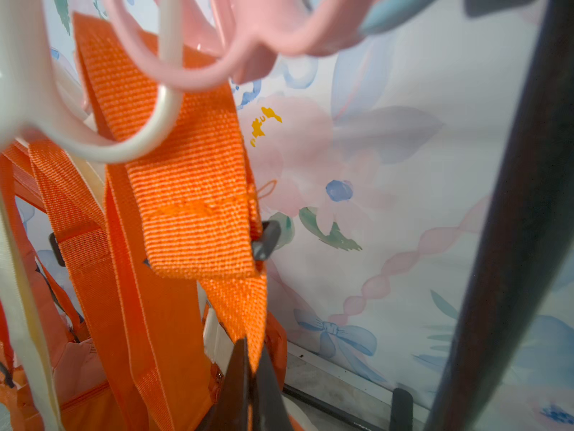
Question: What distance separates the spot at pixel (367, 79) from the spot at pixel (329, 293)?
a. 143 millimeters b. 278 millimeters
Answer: b.

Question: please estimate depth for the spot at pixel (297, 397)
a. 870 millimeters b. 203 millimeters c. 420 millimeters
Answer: c.

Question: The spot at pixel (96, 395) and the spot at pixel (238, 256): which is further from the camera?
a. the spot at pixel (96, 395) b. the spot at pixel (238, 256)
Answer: a.

